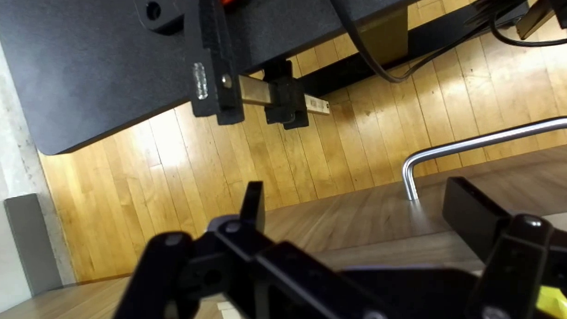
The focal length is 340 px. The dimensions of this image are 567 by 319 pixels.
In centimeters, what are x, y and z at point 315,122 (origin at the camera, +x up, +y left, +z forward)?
(12.1, -10.5, 111.5)

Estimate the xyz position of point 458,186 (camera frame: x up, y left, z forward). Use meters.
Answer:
(-0.012, -0.077, 0.148)

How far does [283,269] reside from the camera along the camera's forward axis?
8.8 centimetres

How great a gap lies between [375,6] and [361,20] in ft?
0.035

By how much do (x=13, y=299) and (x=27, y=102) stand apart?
1.577 metres

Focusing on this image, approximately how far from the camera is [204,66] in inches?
6.80

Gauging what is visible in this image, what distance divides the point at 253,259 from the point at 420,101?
3.264 ft

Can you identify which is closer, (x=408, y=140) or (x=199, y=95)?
(x=199, y=95)

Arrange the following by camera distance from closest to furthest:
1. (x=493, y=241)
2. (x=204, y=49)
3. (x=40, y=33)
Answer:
(x=493, y=241)
(x=204, y=49)
(x=40, y=33)

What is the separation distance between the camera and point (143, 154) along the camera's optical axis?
1374mm

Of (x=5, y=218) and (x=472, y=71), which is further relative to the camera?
(x=5, y=218)

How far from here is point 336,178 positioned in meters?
1.114

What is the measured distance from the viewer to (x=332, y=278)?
8.4cm

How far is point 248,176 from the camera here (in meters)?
1.231

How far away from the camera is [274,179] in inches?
47.17

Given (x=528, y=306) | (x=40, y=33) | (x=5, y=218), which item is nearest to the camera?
(x=528, y=306)

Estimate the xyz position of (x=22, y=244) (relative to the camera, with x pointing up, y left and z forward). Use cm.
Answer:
(-37.0, 113.5, 150.5)

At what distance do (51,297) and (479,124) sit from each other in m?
1.655

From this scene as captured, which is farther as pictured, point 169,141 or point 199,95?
point 169,141

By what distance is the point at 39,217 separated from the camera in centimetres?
159.3

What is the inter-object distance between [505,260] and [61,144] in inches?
11.74

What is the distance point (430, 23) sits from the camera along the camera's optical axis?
87.7cm

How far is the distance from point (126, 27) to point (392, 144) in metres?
0.915
